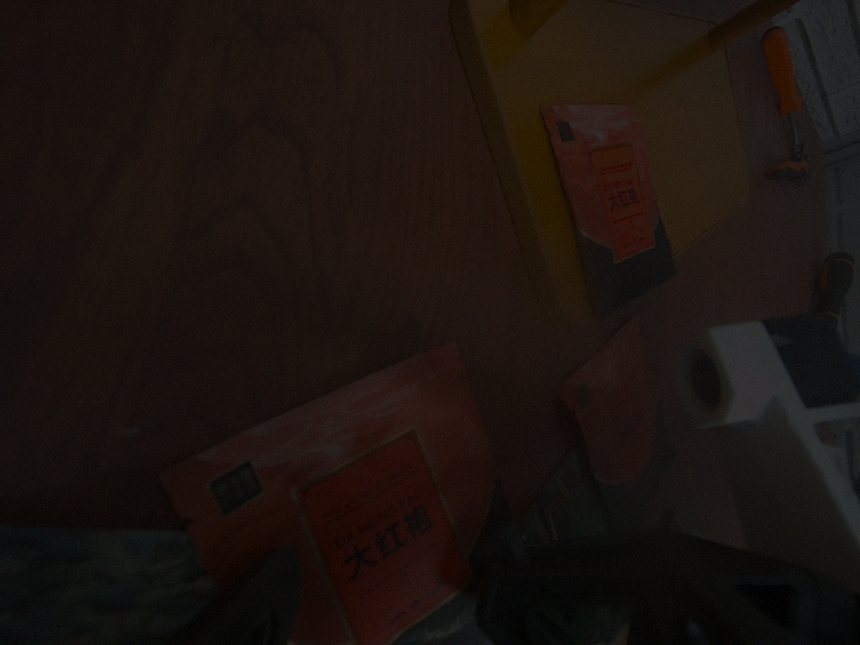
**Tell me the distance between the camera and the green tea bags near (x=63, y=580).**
It's about 7.3 centimeters away.

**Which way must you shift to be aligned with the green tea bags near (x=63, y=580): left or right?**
Hmm, left.

